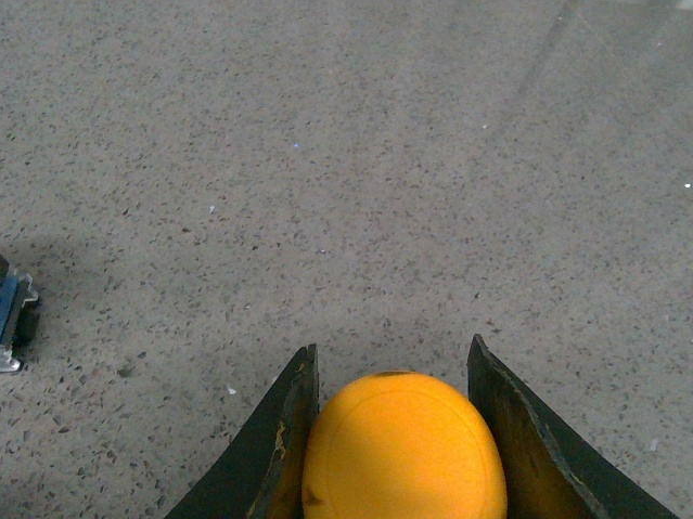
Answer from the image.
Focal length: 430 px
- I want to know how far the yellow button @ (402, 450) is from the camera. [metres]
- Around 0.07 metres.
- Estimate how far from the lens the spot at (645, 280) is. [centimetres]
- 23 centimetres or so.
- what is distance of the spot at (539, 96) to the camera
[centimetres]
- Its depth is about 33 centimetres.
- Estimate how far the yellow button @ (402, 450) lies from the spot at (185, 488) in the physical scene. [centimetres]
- Estimated: 9 centimetres.
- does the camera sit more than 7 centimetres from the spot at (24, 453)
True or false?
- True
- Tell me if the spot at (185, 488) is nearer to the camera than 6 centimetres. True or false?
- False
